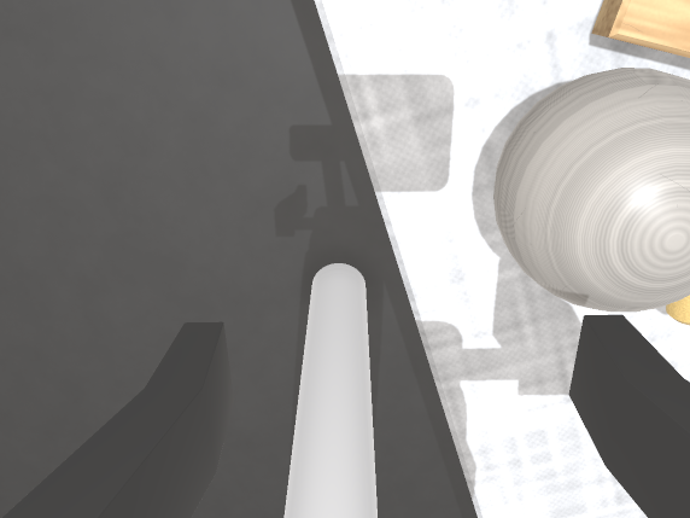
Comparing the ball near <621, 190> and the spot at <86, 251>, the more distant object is the spot at <86, 251>.
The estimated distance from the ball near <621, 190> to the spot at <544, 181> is 1.5 cm.
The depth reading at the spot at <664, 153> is 11.2 cm.
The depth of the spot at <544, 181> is 12.3 cm.
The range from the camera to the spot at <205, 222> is 94.3 cm.
